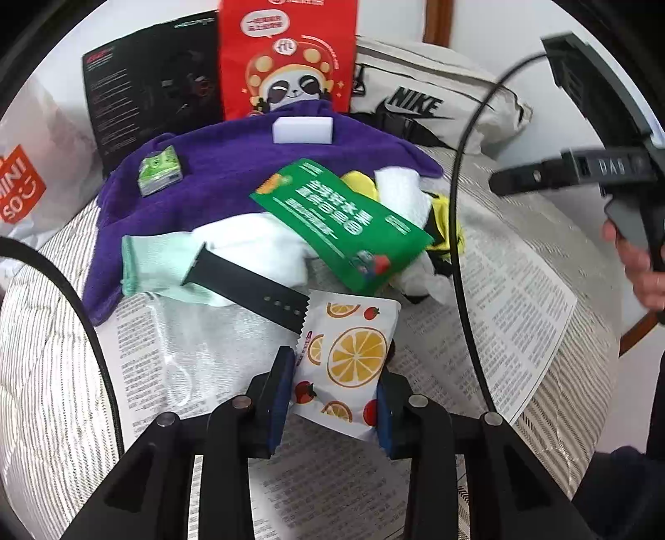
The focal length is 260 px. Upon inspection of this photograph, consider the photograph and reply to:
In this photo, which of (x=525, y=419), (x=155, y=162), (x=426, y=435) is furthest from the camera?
(x=155, y=162)

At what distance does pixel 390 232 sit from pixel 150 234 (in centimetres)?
17.4

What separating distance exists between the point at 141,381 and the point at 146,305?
5.6 cm

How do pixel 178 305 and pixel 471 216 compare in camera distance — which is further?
pixel 471 216

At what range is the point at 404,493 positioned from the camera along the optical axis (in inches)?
3.44

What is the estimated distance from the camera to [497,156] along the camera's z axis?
47.3 cm

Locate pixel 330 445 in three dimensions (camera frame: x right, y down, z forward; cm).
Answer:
(0.1, 7.4, 10.4)

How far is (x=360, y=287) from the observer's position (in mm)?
134

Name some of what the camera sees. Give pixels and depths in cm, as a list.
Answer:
- green packet (341,220): 15.1 cm
- black watch strap (245,287): 14.0 cm
- newspaper (507,312): 15.5 cm
- mint sock (154,262): 14.5 cm

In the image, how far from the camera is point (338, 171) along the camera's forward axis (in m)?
0.233

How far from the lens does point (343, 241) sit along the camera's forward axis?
0.146 m

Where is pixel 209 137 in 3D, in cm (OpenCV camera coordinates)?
(-17.5, -22.1, 29.6)

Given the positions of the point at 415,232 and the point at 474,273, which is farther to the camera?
the point at 474,273

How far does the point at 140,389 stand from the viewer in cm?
11.1

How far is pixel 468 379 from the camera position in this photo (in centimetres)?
12.5

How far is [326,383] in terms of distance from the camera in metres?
0.101

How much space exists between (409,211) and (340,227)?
0.045m

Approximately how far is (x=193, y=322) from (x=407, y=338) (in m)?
0.131
